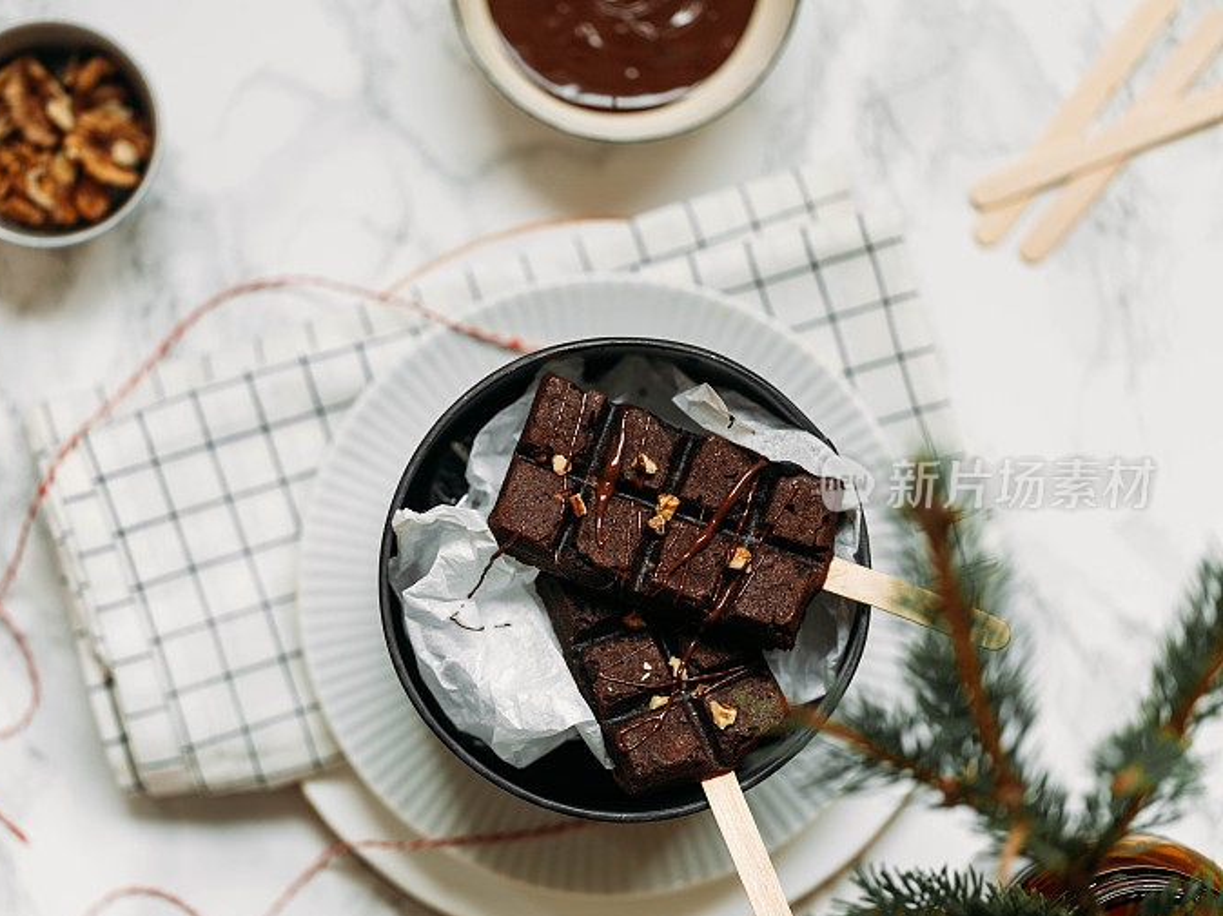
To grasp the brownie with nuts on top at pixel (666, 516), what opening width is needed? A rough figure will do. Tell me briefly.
roughly 59 millimeters
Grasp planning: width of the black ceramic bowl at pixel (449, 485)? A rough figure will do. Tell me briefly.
Best guess: 165 millimeters.
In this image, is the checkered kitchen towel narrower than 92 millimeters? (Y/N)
N
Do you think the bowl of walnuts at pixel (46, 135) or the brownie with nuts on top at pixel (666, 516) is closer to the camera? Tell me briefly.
Going with the brownie with nuts on top.
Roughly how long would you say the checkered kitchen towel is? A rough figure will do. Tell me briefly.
Estimated 338 millimeters.
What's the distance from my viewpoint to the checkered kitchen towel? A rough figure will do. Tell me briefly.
Roughly 749 millimeters from the viewpoint.
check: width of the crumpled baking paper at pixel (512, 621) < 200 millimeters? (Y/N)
Y
